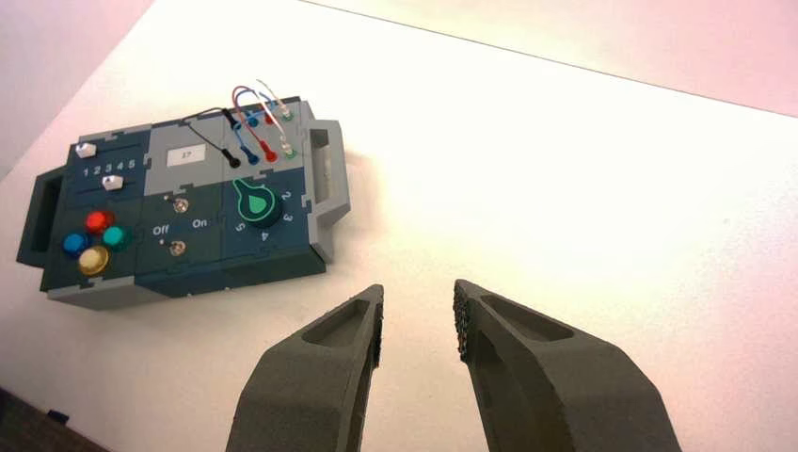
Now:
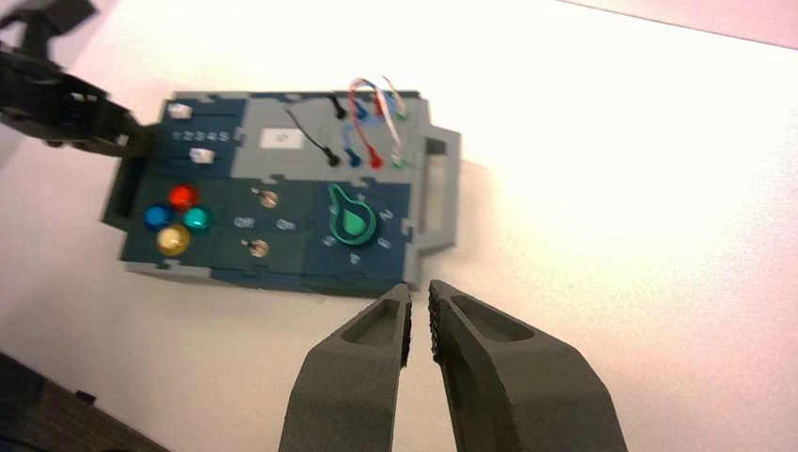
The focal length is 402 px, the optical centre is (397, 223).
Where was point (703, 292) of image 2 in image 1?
[654, 312]
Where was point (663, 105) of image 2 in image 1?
[615, 147]
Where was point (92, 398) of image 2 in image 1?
[65, 418]
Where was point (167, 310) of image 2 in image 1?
[150, 328]
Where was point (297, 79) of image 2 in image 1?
hidden
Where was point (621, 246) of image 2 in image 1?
[581, 270]
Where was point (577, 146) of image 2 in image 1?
[541, 180]
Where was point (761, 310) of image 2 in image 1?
[705, 328]
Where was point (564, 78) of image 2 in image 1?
[528, 121]
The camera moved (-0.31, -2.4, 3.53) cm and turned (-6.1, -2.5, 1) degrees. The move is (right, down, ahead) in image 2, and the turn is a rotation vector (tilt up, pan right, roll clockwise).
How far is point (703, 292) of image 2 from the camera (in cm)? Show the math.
Same point in image 1: (654, 312)
Lens distortion: small
Corrected for the turn = (654, 312) rotated by (6.1, 2.5, -1) degrees = (676, 265)
Parallax in x = 676 - 703 = -27 px
Pixels from centre = 676 - 397 = 279 px
Depth = (focal length × move right - pixels from centre × move ahead) / parallax = (402 × (-0.31) - 279 × 3.53) / (-27) = (-124.62 - 984.87) / (-27) = -1109.49 / (-27) = 41.1 cm
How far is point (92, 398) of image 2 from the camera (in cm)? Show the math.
Same point in image 1: (65, 418)
Lens distortion: small
Corrected for the turn = (65, 418) rotated by (6.1, 2.5, -1) degrees = (110, 367)
Parallax in y = 367 - 398 = -31 px
Pixels from centre = 367 - 223 = 144 px
Depth = (focal length × move down - pixels from centre × move ahead) / parallax = (402 × (-2.4) - 144 × 3.53) / (-31) = (-964.8 - 508.32) / (-31) = -1473.12 / (-31) = 47.5 cm
